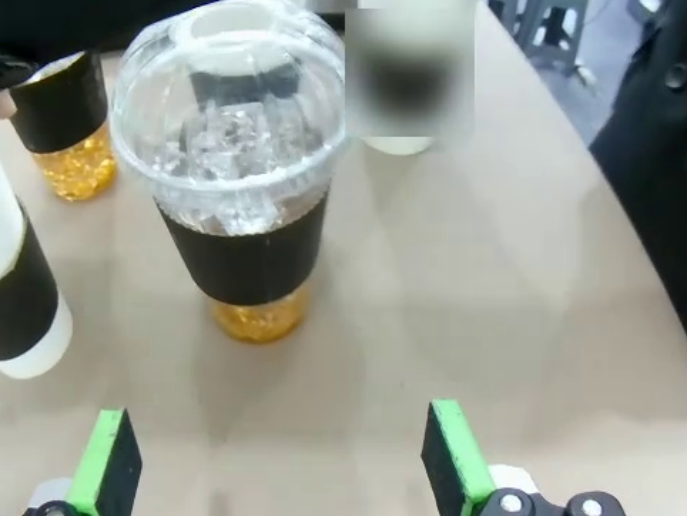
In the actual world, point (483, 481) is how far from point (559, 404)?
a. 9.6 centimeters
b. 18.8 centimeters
b. 18.8 centimeters
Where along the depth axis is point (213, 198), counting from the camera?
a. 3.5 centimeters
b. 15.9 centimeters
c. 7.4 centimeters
b. 15.9 centimeters
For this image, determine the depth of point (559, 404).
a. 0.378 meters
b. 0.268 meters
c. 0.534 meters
b. 0.268 meters
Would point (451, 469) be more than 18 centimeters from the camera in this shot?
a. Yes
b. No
b. No
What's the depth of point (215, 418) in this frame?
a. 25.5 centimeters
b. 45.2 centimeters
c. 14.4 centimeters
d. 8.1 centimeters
a. 25.5 centimeters
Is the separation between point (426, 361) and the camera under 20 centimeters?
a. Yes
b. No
b. No
